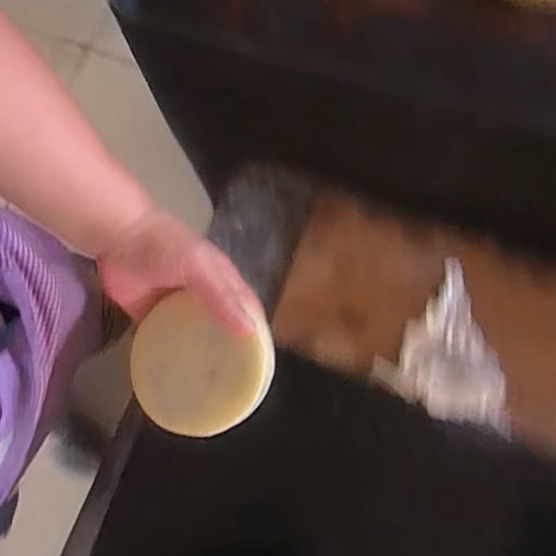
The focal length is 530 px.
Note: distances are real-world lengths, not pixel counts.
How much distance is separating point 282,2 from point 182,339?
0.971 ft

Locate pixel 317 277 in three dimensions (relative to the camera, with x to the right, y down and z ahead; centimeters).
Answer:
(4.1, -0.8, 61.7)

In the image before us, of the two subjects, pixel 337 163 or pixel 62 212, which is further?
pixel 337 163

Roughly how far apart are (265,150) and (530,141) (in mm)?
262

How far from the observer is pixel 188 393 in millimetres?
381

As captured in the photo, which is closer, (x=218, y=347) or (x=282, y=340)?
(x=218, y=347)

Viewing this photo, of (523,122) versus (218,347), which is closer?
(218,347)

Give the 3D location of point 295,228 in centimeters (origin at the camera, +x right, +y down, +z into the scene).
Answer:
(1.7, -6.5, 63.0)

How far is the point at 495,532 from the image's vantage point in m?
0.717

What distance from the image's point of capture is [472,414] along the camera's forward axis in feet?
1.846

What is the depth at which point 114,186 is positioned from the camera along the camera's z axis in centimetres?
34.9

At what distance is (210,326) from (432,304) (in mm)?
257

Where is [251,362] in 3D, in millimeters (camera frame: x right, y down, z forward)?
(-21, 52, 377)

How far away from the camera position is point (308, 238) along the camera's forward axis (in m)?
0.622

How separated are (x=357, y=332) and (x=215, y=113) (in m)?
0.279

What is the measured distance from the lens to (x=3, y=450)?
404 millimetres

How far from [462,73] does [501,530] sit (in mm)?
546

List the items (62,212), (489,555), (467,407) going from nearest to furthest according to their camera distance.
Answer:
(62,212) < (467,407) < (489,555)

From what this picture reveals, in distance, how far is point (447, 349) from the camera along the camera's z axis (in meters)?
0.568

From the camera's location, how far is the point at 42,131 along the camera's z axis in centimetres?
31.4

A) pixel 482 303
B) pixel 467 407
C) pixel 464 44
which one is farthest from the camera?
pixel 482 303

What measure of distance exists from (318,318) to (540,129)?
292 mm

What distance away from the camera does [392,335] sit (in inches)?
23.22
